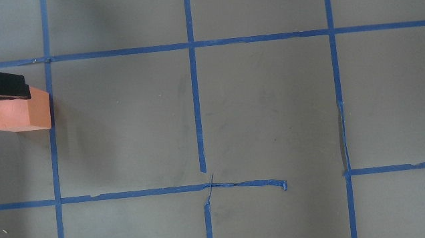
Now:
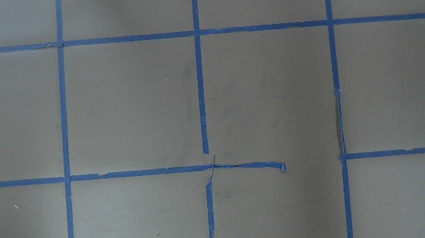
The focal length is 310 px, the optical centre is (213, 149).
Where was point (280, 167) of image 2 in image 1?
[281, 185]
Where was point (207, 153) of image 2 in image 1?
[204, 171]
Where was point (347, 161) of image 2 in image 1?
[352, 177]
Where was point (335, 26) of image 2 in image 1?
[336, 35]
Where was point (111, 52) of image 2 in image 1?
[101, 67]
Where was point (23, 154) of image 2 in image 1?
[10, 176]
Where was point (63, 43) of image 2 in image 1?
[50, 58]
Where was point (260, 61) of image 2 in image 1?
[258, 74]
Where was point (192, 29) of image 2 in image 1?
[186, 41]
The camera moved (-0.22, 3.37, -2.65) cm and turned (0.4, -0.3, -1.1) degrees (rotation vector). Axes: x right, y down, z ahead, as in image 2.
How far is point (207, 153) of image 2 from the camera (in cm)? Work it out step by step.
Match in image 1: (204, 171)
Lens distortion: small
With the camera's turn undone = (204, 171) rotated by (-0.4, 0.3, 1.1) degrees = (205, 173)
Shift in y = 173 - 153 = 20 px
Pixels from centre = 173 - 149 = 24 px
Depth = (focal length * move down - pixels from centre * move ahead) / shift = (310 * 3.37 - 24 * (-2.65)) / 20 = (1044.7 - (-63.6)) / 20 = 1108.3 / 20 = 55.4 cm
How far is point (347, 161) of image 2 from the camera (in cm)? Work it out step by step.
Match in image 1: (352, 177)
Lens distortion: small
With the camera's turn undone = (352, 177) rotated by (-0.4, 0.3, 1.1) degrees = (353, 182)
Shift in y = 182 - 161 = 21 px
Pixels from centre = 182 - 149 = 33 px
Depth = (focal length * move down - pixels from centre * move ahead) / shift = (310 * 3.37 - 33 * (-2.65)) / 21 = (1044.7 - (-87.45)) / 21 = 1132.15 / 21 = 53.9 cm
